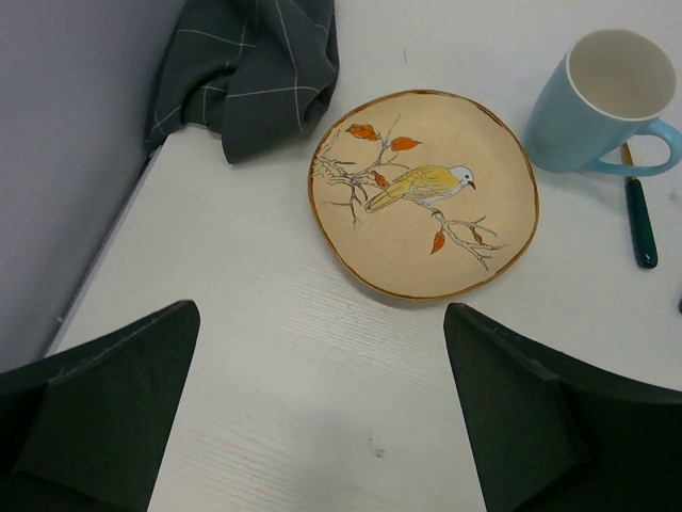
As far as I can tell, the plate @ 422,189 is fifteen inches from the camera.
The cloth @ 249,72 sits twelve inches from the gripper's fingertips.
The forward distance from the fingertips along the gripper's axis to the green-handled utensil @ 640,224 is seven inches.
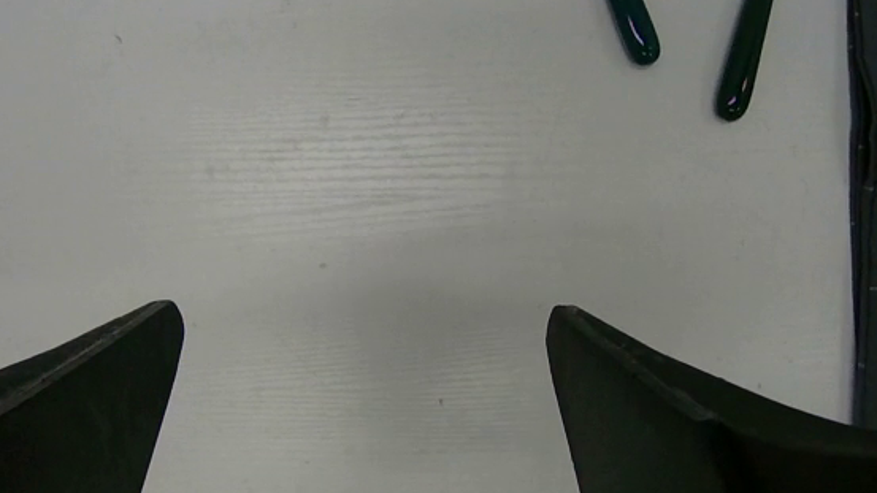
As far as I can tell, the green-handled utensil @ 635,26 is twelve inches from the camera.
